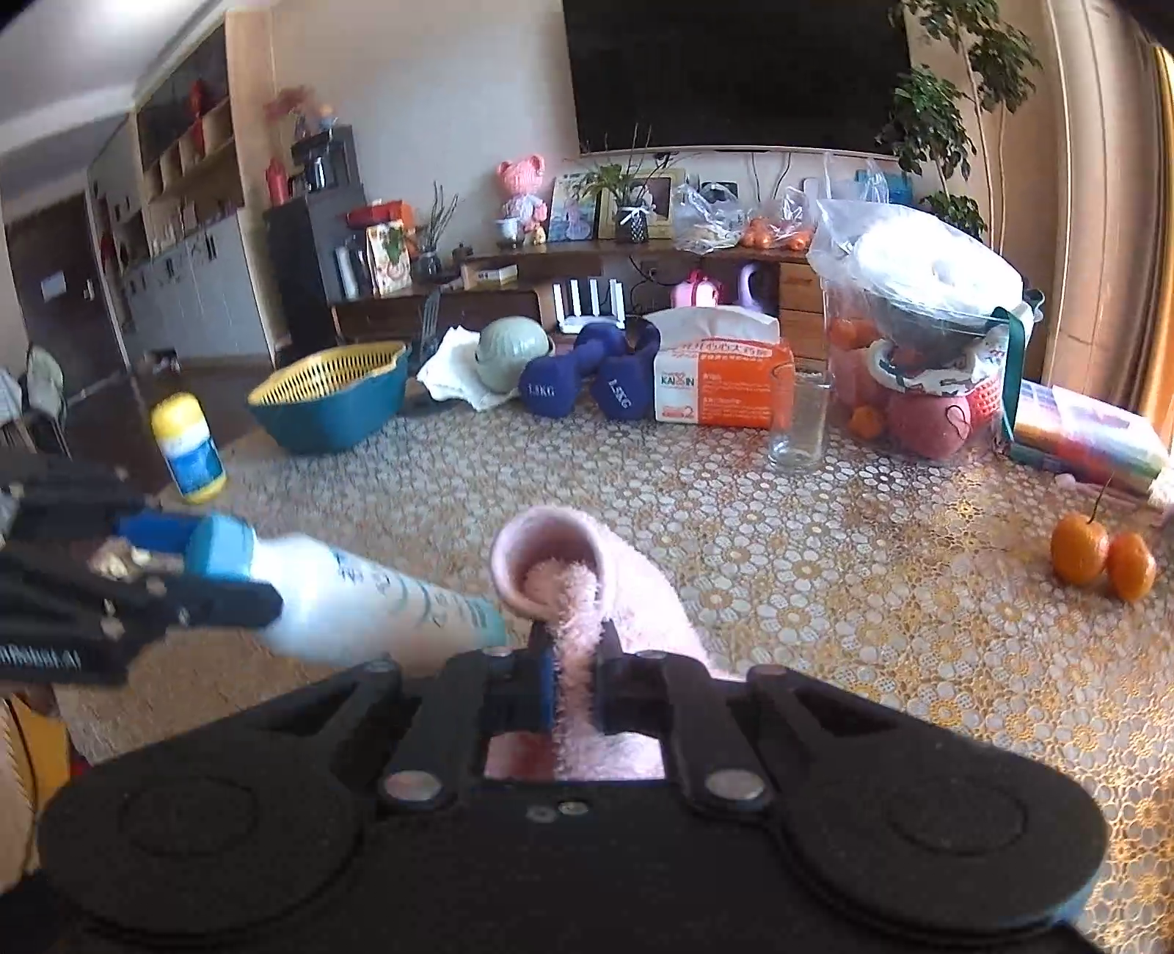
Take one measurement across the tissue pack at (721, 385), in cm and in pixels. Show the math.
Physical size ≈ 8.3 cm
Edge pixels: (719, 426), (725, 338)
Size in pixels = √((725 − 719)² + (426 − 338)²) = 88 px
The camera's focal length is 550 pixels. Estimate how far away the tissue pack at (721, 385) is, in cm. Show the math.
Depth = focal length × physical size ÷ size in pixels = 550 × 8.3 ÷ 88 = 51.9 cm
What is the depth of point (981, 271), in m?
0.345
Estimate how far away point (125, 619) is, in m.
0.116
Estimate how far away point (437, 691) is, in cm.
8.4
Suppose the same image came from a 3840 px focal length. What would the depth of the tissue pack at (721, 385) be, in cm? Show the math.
Depth = focal length × physical size ÷ size in pixels = 3840 × 8.3 ÷ 88 = 362.2 cm
